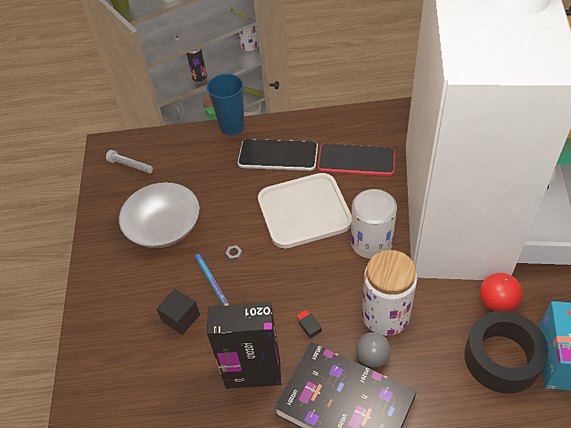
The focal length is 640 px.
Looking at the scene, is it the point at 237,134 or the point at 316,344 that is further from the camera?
the point at 237,134

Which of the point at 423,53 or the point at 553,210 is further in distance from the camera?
the point at 553,210

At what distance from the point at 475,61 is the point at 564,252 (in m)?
0.427

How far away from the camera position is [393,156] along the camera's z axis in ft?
4.113

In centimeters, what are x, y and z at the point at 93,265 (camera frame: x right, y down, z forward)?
(-34.7, 9.2, 114.7)

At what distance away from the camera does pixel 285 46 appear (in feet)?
7.494

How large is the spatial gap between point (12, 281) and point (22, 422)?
1.721 feet

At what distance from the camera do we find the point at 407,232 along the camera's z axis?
1.149 m

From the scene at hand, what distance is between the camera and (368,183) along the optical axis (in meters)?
1.226

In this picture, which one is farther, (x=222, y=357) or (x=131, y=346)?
(x=131, y=346)

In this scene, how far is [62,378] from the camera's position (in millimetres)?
1014

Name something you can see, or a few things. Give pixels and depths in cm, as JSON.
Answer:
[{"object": "jar", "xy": [388, 292], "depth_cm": 92.1}, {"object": "nut", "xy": [235, 257], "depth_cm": 112.2}, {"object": "book", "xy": [342, 394], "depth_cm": 94.0}, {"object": "tray", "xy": [304, 210], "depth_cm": 119.0}]

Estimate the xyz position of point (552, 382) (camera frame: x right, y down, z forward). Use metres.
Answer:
(0.393, 0.247, 0.936)

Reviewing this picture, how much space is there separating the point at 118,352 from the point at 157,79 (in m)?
1.440

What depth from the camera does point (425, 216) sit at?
955mm

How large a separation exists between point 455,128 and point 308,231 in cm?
41.6

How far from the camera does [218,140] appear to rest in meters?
1.323

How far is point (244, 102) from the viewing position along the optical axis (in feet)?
7.956
